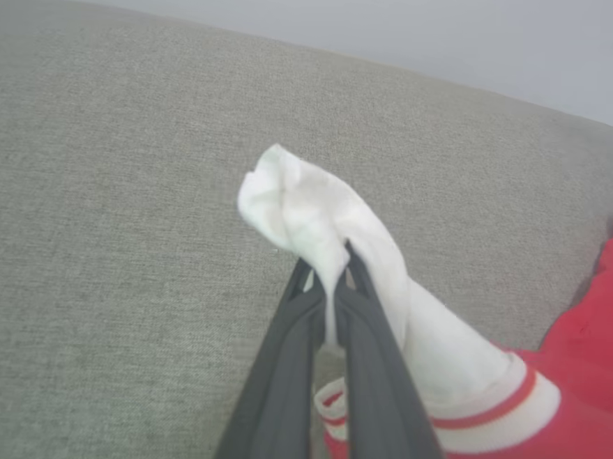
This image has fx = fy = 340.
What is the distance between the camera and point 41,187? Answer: Roughly 7.9 in from the viewpoint.
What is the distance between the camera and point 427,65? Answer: Roughly 22.8 in from the viewpoint.
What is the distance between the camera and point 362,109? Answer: Roughly 12.2 in from the viewpoint.
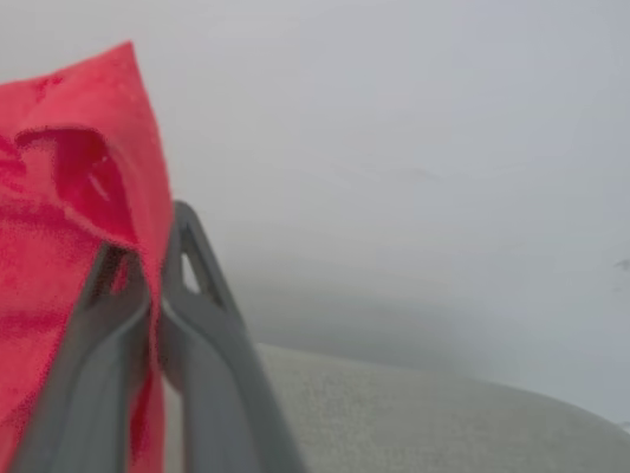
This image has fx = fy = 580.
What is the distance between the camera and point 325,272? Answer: Roughly 22.7 in from the viewpoint.
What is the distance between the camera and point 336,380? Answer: Roughly 16.6 in from the viewpoint.
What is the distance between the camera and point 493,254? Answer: Roughly 22.1 in from the viewpoint.
